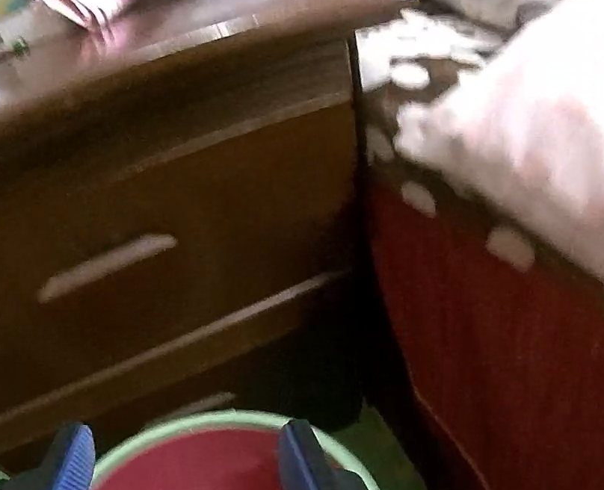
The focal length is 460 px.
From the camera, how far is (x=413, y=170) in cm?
29.5

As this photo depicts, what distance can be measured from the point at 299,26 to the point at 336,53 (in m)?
0.059

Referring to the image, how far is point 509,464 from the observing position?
28.3 centimetres

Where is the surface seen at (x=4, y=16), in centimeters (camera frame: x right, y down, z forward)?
(-21.4, -19.2, 27.0)

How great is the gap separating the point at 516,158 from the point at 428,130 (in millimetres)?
49

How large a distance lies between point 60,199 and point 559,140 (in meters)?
0.249

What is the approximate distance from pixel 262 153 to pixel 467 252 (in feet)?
0.466

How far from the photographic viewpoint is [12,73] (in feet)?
0.715

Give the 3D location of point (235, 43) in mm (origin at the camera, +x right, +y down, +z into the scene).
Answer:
(-27, -97, 203)

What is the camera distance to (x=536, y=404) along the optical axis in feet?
0.802

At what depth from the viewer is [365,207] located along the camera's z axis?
359 mm

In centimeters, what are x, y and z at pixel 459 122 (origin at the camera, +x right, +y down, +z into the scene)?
(7.5, -5.8, 20.1)

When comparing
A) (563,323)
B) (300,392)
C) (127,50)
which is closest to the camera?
(127,50)

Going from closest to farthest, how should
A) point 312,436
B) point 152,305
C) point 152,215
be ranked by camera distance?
point 312,436 < point 152,215 < point 152,305

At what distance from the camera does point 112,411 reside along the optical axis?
1.137 feet

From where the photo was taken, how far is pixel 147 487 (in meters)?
0.336

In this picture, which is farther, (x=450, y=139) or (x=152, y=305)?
(x=152, y=305)

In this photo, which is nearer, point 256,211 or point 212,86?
point 212,86

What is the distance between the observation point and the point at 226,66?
224 millimetres

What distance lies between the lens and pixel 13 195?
21.1 cm

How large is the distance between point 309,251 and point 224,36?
19.3 centimetres

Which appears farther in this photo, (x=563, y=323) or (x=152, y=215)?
(x=152, y=215)

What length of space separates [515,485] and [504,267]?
167 mm
